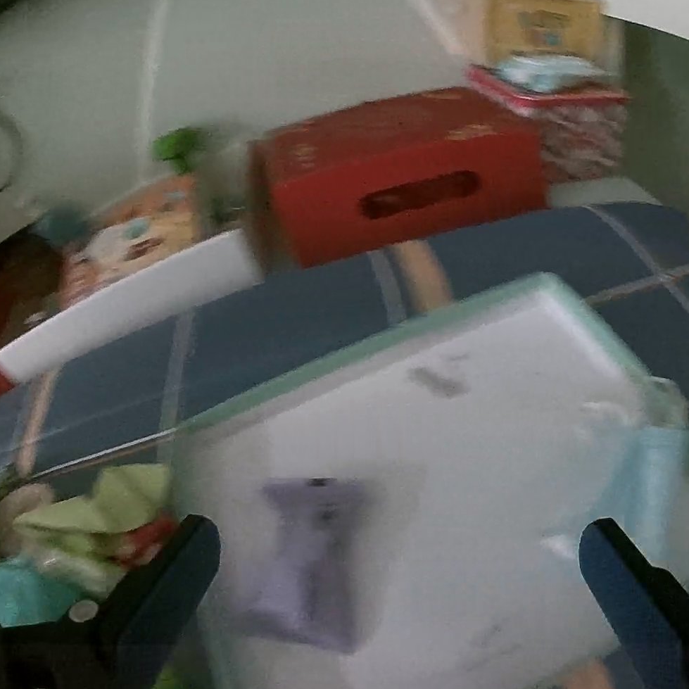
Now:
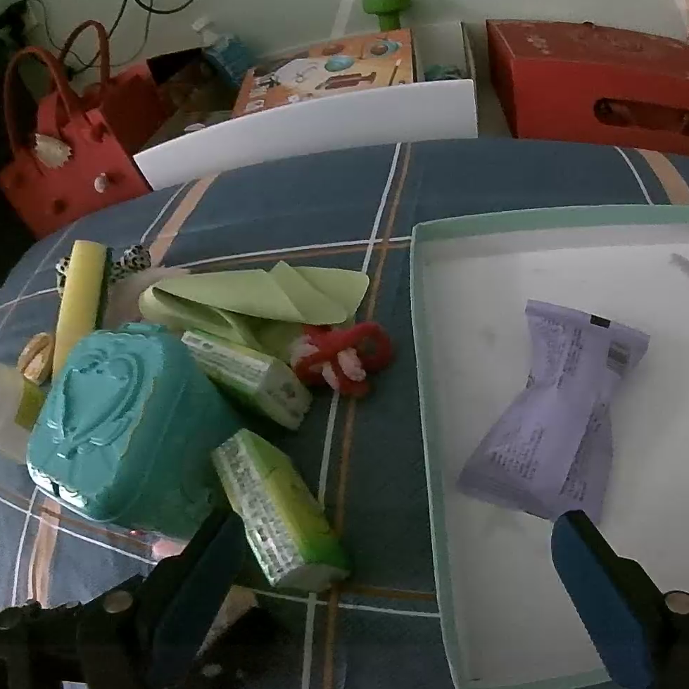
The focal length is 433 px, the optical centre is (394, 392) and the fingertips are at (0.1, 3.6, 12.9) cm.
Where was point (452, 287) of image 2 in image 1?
[220, 467]
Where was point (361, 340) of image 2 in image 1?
[160, 535]
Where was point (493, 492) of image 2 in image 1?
[269, 633]
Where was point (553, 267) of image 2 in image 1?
[297, 424]
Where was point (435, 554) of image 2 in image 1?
[225, 687]
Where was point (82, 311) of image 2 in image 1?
out of view
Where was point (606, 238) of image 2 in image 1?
[342, 381]
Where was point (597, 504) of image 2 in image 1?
[340, 631]
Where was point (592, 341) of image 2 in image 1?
[304, 509]
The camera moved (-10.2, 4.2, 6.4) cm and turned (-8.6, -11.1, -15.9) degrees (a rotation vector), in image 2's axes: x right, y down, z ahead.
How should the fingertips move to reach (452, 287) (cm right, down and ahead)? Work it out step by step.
Match in image 1: (220, 467)
Lens distortion: too large to triangulate
Depth ~ 24.4 cm
Right of the camera ~ 3.3 cm
Down from the camera ~ -6.1 cm
Offset = (right, down, depth) - fingertips = (3.3, -6.1, 24.4) - (0.1, 3.6, 12.9) = (3.2, -9.7, 11.5) cm
Would the fingertips close on that exact spot? no
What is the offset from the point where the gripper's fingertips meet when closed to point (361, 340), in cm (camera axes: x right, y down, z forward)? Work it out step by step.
Match in image 1: (160, 535)
Lens distortion: too large to triangulate
Depth ~ 21.4 cm
Right of the camera = (x - centre x) * depth / focal length = (361 - 394) * 21.4 / 433 = -1.6 cm
Down from the camera = (y - centre y) * depth / focal length = (340 - 392) * 21.4 / 433 = -2.6 cm
Offset = (right, down, depth) - fingertips = (-1.6, -2.6, 21.4) - (0.1, 3.6, 12.9) = (-1.7, -6.2, 8.5) cm
Would the fingertips close on that exact spot? no
